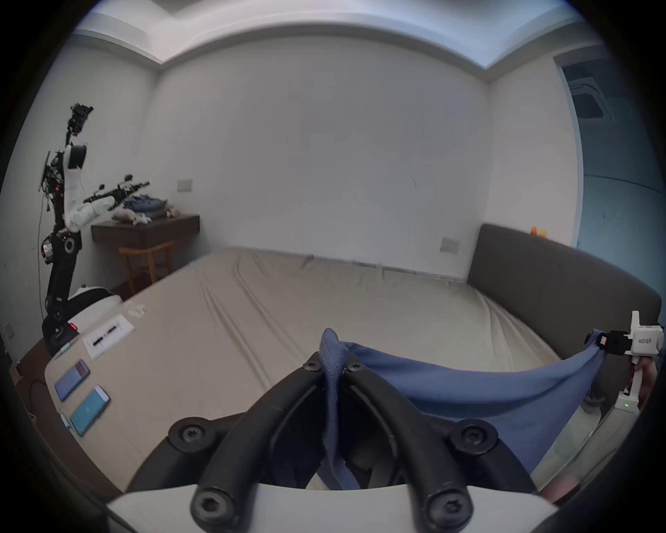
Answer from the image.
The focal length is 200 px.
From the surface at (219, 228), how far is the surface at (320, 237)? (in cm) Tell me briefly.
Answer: About 80.9 centimetres.
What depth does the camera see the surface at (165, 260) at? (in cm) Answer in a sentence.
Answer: I'd say 118.8 centimetres.
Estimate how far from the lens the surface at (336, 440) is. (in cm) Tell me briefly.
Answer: Roughly 8.3 centimetres from the viewpoint.
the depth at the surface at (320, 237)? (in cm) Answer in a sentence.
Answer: The depth is 138.3 centimetres.
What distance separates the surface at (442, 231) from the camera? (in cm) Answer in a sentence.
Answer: The surface at (442, 231) sits about 134.1 centimetres away.
